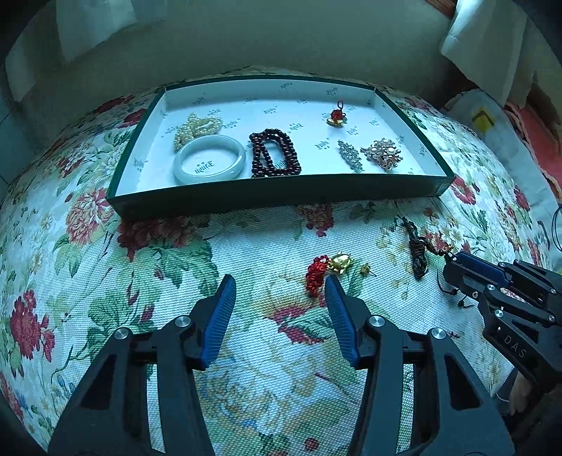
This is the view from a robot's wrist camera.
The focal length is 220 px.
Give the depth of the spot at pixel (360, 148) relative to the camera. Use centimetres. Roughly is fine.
23 centimetres.

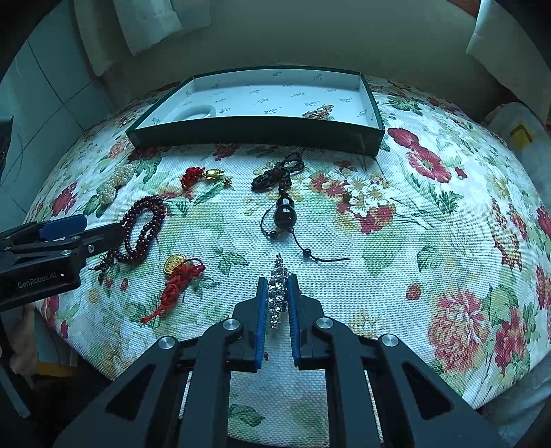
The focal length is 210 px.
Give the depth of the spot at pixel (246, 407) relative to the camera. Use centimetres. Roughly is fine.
9 centimetres.

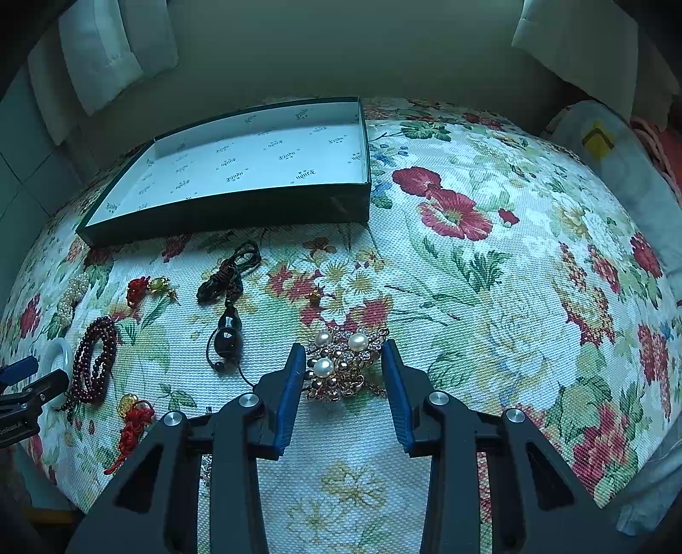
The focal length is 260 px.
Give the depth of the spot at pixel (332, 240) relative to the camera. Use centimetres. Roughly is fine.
18 centimetres.

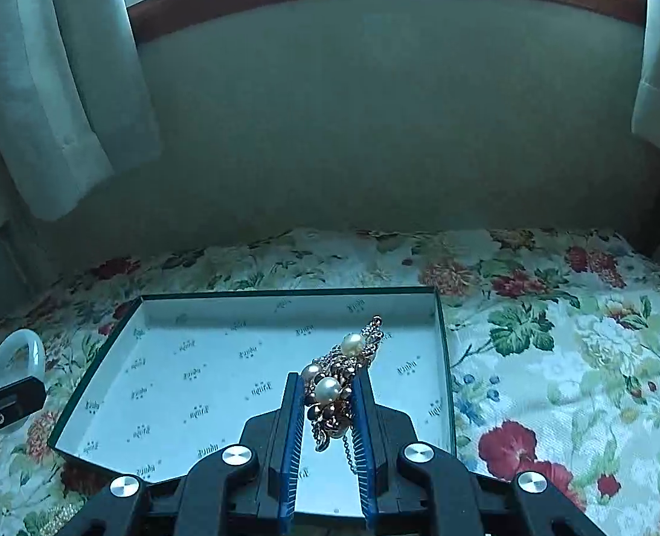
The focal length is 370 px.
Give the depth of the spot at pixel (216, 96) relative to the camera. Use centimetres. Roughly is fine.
49 centimetres.

